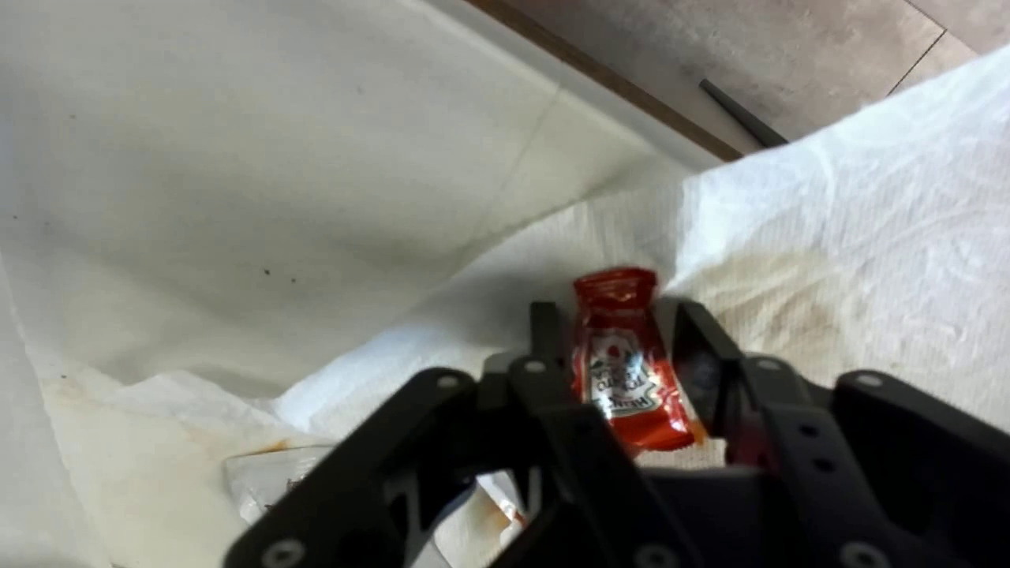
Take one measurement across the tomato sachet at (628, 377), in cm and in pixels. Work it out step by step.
Physical size ≈ 5.6 cm
Endpoints: (596, 272), (650, 449)
Apparent size = √((650 − 596)² + (449 − 272)²) = 185 px
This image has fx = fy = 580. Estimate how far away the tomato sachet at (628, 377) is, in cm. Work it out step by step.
Depth = focal length × physical size / apparent size = 580 × 5.6 / 185 = 17.6 cm
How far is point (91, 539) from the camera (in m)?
0.238
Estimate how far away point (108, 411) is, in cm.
20.5
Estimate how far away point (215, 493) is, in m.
0.220
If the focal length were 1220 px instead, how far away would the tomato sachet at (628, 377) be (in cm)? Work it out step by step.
Depth = focal length × physical size / apparent size = 1220 × 5.6 / 185 = 36.9 cm
